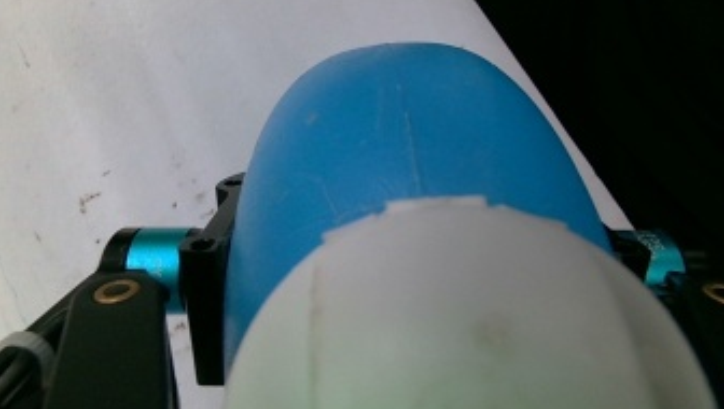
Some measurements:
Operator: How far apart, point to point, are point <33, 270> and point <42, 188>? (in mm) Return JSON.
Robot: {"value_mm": 45}
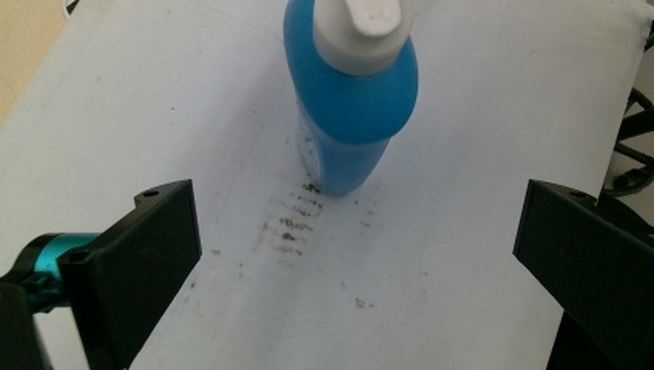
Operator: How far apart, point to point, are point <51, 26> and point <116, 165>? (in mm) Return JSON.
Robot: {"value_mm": 147}
